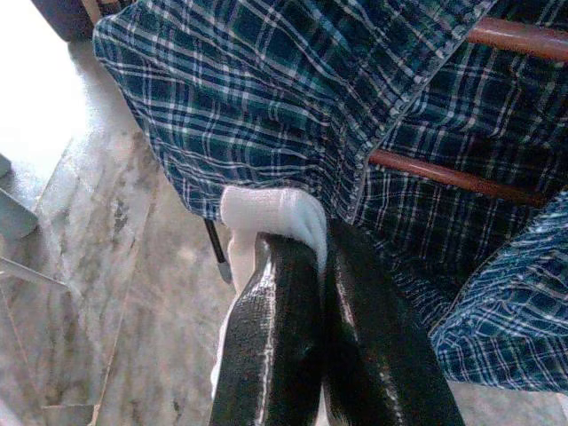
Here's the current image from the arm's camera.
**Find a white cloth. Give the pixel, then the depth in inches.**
(271, 213), 2.9 inches

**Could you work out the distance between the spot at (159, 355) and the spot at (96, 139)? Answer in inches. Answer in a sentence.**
Going straight from the spot at (159, 355) to the spot at (96, 139) covers 24.8 inches.

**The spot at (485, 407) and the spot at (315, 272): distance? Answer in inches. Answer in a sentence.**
The spot at (485, 407) and the spot at (315, 272) sit about 30.6 inches from each other.

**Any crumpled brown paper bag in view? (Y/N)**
N

